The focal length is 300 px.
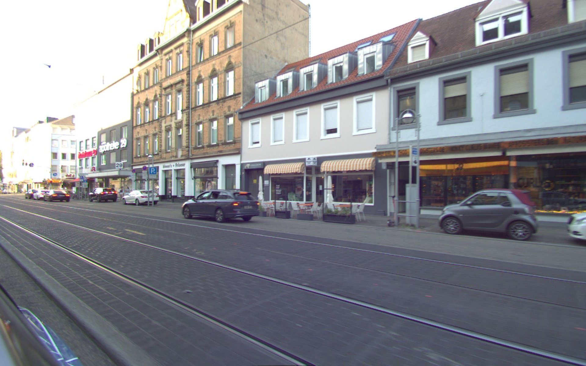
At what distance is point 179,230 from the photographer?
10.4 metres

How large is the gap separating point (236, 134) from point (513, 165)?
18.6m

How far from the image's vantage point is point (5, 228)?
35.1ft

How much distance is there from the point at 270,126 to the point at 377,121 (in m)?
8.41

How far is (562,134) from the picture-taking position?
414 inches

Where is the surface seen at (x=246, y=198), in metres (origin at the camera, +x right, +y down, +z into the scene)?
(-1.79, 0.68, 12.99)

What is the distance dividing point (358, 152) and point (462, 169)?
5.36 metres

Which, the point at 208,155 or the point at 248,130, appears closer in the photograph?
the point at 248,130

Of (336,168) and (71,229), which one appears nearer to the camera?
(71,229)

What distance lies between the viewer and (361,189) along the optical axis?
2336 cm

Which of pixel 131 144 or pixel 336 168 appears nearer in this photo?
pixel 336 168

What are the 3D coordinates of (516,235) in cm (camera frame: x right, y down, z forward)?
(687, 156, 918)

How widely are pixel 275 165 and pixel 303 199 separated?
330cm

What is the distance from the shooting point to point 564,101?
1176 cm

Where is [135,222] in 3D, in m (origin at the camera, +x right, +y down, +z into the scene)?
(-6.56, 1.68, 13.11)

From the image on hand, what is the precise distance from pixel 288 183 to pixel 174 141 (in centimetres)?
1416

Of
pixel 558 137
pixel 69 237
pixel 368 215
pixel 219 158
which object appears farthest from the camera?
pixel 219 158

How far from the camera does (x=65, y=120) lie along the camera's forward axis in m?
78.2

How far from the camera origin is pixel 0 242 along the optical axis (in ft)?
26.0

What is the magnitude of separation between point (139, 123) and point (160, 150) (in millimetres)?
6664

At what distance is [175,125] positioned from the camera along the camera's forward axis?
3122 centimetres

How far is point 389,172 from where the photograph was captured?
16183 mm

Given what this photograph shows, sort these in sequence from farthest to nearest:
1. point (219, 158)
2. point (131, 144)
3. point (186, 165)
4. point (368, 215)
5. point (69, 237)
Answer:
point (131, 144)
point (186, 165)
point (219, 158)
point (368, 215)
point (69, 237)
